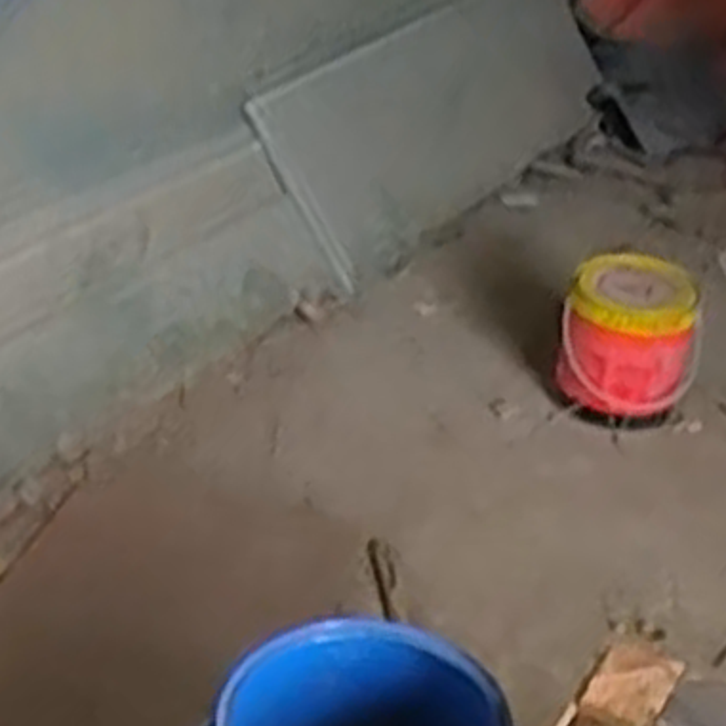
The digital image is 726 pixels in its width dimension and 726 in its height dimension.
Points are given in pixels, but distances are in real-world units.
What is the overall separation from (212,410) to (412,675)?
85.9cm

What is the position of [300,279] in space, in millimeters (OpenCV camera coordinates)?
(-83, -109, 1775)

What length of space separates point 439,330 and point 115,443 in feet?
1.571

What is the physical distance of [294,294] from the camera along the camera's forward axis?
175.6 centimetres

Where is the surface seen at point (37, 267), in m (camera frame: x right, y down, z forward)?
(-0.369, -0.108, 1.528)

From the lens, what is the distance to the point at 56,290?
1.538 m

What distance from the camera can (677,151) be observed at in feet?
7.433

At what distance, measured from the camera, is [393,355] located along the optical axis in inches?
67.10

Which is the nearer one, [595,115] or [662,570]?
[662,570]

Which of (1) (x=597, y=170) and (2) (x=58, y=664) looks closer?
(2) (x=58, y=664)

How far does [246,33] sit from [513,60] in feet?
1.901

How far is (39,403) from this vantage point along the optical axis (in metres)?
1.468

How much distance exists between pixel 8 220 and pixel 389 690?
3.033 feet

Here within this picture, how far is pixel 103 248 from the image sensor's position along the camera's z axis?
159.8 centimetres

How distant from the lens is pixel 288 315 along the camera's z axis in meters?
1.732

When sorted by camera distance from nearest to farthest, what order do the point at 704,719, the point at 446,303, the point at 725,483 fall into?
the point at 704,719 < the point at 725,483 < the point at 446,303

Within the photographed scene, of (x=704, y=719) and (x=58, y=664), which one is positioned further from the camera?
(x=58, y=664)

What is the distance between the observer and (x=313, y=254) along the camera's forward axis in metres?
1.806

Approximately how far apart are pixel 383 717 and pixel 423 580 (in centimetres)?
57.8

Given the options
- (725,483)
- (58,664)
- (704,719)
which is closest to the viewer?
(704,719)

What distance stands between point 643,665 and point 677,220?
1447mm

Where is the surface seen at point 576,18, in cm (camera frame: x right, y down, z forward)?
(36.5, -59.1, 238.2)

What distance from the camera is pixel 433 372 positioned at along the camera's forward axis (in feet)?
5.499
